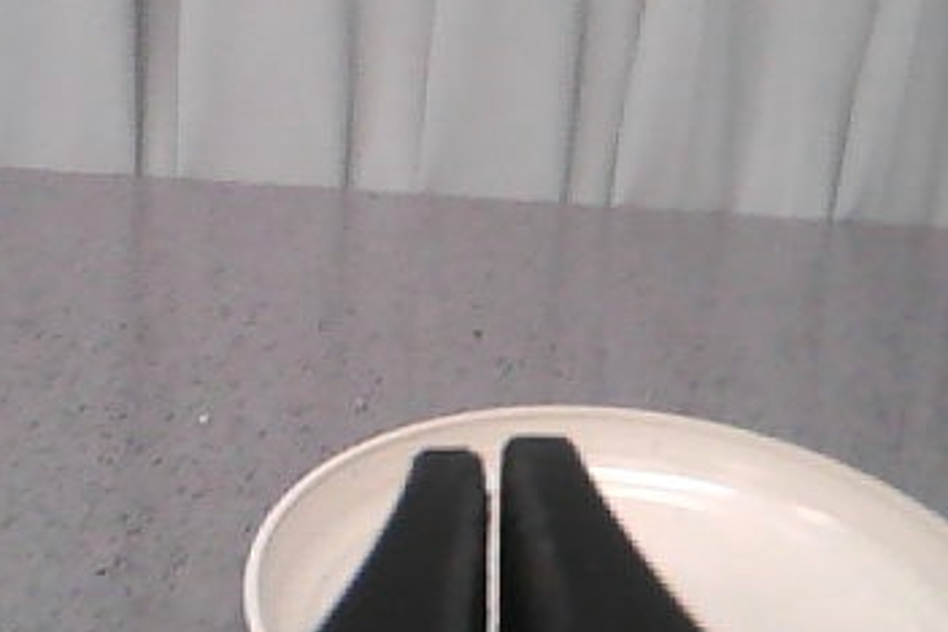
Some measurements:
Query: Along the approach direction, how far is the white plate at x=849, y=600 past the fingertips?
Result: That'd be 20.0 centimetres.
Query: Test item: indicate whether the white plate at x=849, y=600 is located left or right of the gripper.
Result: Right, no doubt.
